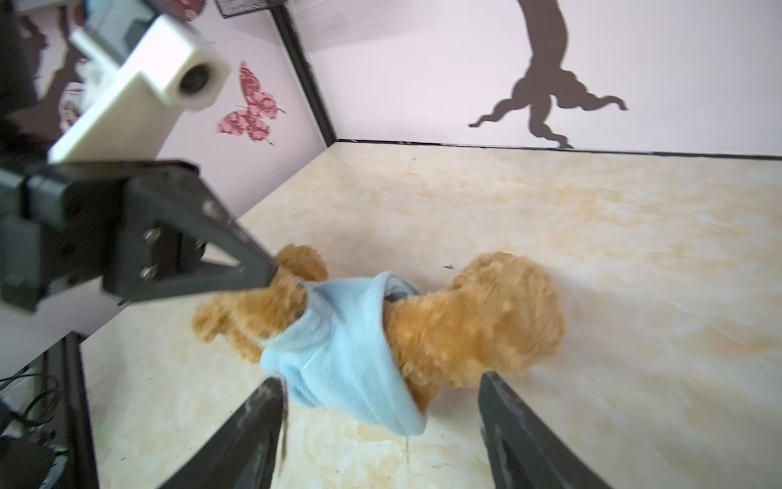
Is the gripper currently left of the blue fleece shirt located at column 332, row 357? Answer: No
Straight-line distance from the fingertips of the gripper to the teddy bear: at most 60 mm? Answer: No
